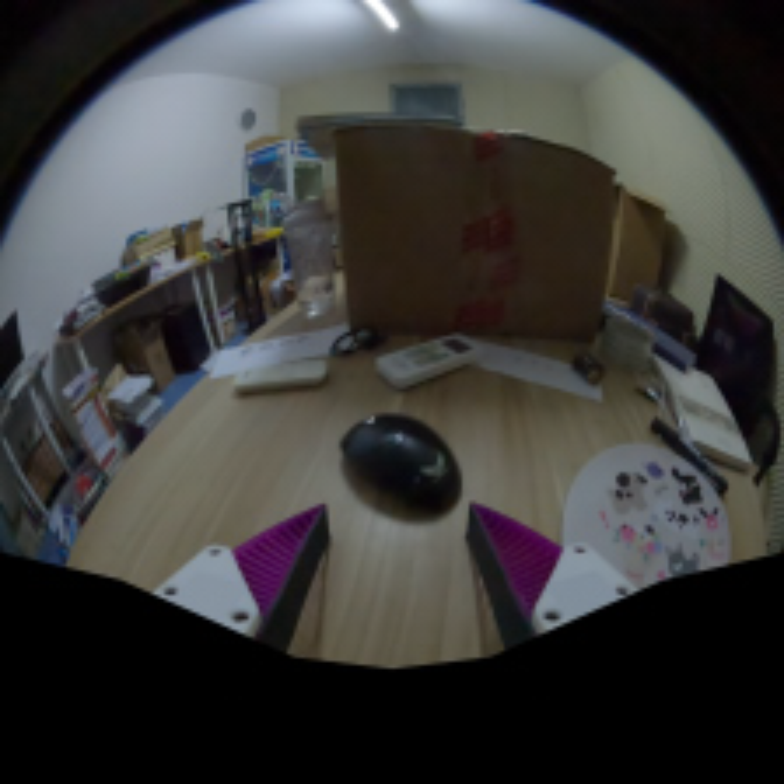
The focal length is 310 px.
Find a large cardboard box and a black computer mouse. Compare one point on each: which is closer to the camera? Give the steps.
Large cardboard box: pixel (474, 229), depth ≈ 35.6 cm
Black computer mouse: pixel (400, 460), depth ≈ 21.5 cm
Depths: 21.5 < 35.6
Answer: black computer mouse
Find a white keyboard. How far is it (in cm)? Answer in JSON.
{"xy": [281, 376], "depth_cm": 34.9}
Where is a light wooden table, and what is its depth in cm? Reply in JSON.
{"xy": [211, 474], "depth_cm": 23.6}
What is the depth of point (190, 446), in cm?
26.6
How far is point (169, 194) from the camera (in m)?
1.615
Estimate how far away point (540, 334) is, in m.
0.440
